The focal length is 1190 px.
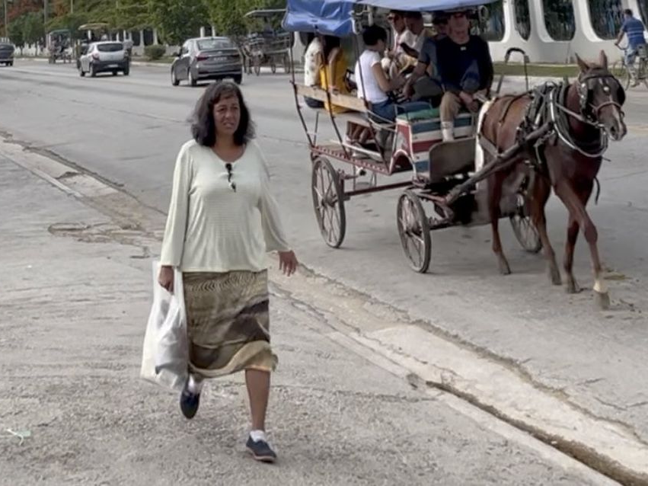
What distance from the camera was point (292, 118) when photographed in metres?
25.1

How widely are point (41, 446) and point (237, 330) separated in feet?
3.91

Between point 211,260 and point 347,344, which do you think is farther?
point 347,344

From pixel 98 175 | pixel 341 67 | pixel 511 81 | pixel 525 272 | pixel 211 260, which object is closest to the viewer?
pixel 211 260

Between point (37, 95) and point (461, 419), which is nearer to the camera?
point (461, 419)

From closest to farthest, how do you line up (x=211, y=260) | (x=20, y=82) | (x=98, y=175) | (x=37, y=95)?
(x=211, y=260) < (x=98, y=175) < (x=37, y=95) < (x=20, y=82)

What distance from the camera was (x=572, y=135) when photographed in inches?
330

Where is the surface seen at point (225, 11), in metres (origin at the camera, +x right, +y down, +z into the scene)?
(-4.80, -11.29, 58.12)

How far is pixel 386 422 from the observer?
20.6 ft

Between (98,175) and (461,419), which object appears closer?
(461,419)

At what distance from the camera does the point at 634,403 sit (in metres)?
6.42

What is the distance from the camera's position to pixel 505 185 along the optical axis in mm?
9743

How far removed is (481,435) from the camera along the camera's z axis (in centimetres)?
608

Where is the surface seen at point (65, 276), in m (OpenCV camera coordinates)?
(-2.23, 0.29, 10.28)

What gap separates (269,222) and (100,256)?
579 cm

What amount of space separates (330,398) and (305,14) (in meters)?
5.63

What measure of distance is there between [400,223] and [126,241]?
3.47m

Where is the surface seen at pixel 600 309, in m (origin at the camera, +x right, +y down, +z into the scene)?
(1.94, 0.47, 8.33)

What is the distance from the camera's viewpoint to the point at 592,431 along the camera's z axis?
6.10 meters

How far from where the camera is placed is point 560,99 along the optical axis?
8.48 m

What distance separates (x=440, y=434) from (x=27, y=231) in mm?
7947

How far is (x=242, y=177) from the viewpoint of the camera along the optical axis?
573 cm

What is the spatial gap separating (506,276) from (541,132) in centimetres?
149
